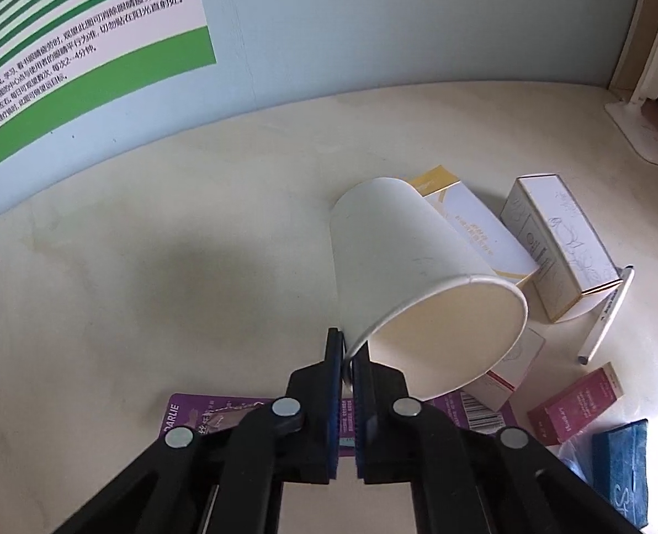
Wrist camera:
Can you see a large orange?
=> nope
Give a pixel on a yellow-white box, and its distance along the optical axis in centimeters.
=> (484, 233), 23 centimeters
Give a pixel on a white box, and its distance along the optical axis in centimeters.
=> (561, 238), 20 centimeters
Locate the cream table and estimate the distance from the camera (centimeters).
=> (125, 277), 28 centimeters
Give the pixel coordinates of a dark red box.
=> (578, 404)
